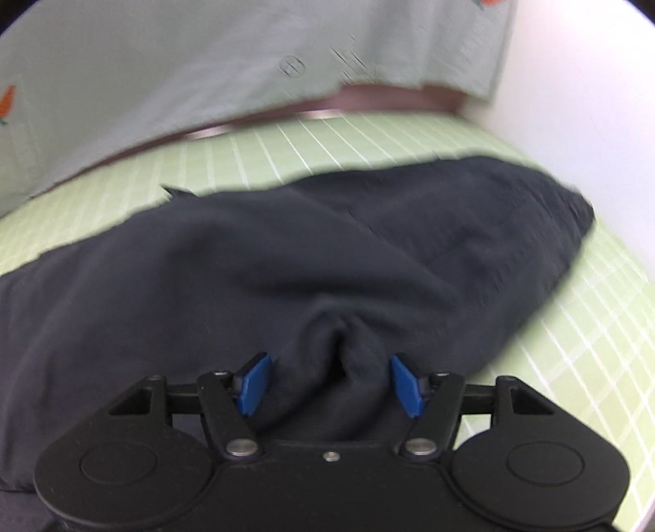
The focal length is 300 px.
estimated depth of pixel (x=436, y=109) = 54.1 centimeters
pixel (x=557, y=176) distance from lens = 38.4 centimeters
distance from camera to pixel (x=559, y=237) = 20.5 centimeters
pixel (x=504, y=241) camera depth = 19.9 centimeters
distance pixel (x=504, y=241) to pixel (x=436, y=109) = 48.8 centimeters
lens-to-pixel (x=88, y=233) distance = 25.5 centimeters
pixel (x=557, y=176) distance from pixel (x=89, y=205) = 70.3 centimeters
